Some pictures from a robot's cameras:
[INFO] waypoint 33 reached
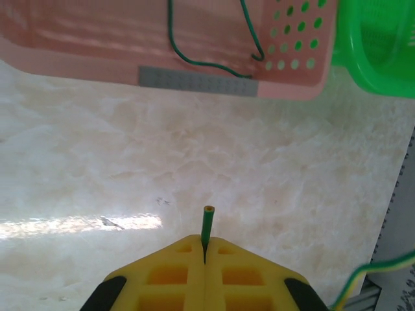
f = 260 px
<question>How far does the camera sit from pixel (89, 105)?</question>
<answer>about 201 millimeters</answer>
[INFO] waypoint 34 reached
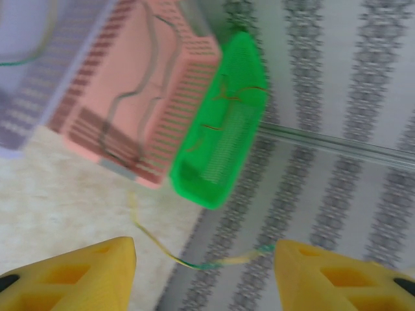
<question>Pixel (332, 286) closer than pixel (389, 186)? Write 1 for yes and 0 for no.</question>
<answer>1</answer>
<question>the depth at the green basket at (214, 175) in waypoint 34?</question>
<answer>about 688 millimeters</answer>
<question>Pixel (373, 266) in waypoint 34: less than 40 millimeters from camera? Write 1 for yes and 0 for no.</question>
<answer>0</answer>
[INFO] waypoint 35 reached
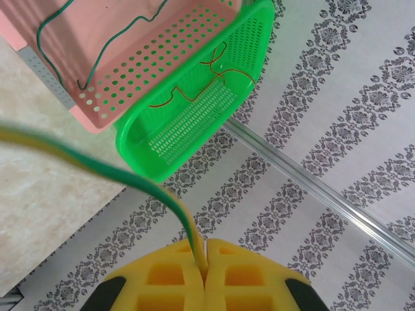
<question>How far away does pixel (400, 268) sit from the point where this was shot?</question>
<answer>about 667 millimeters</answer>
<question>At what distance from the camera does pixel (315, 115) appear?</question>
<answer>about 598 millimeters</answer>
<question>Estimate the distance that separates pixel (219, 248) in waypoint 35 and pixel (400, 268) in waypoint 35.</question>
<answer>about 823 millimeters</answer>
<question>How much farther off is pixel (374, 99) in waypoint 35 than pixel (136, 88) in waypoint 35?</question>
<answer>about 125 millimeters</answer>
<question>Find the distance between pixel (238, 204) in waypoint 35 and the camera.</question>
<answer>about 737 millimeters</answer>
